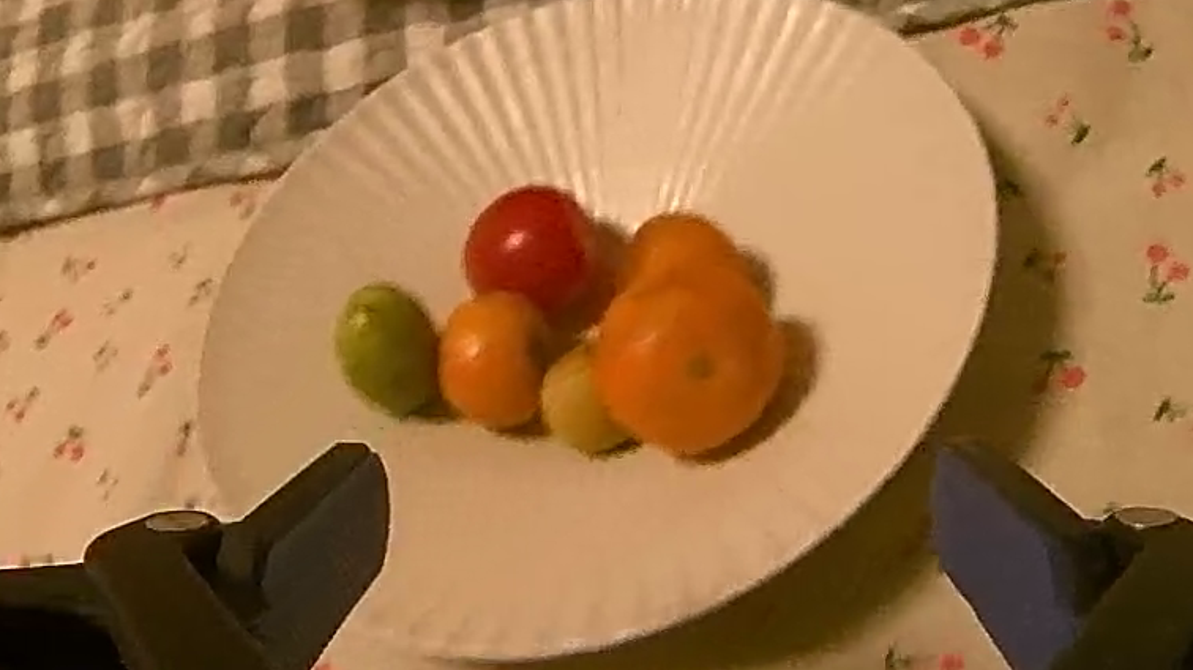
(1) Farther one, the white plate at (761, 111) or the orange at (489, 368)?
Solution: white plate
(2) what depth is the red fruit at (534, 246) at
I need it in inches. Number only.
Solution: 12.2
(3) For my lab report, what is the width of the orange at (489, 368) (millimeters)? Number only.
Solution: 27
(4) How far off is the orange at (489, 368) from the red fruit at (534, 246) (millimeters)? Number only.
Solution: 38
